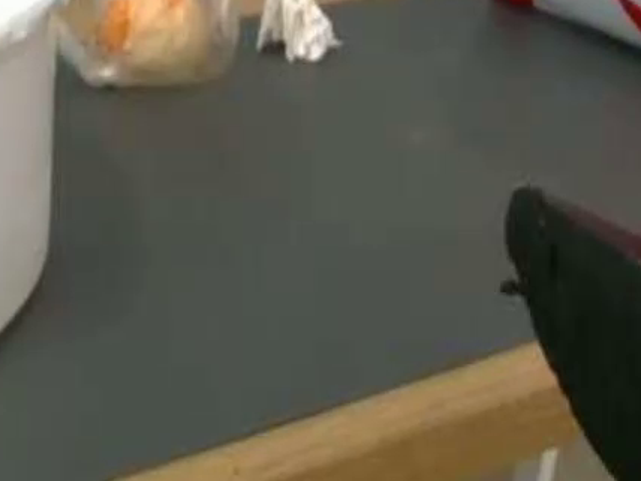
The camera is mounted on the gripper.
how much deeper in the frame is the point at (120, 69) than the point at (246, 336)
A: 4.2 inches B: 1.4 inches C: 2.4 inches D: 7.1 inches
D
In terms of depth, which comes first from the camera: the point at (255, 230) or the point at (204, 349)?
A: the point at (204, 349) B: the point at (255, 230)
A
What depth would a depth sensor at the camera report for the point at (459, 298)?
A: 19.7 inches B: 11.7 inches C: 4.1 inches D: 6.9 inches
B
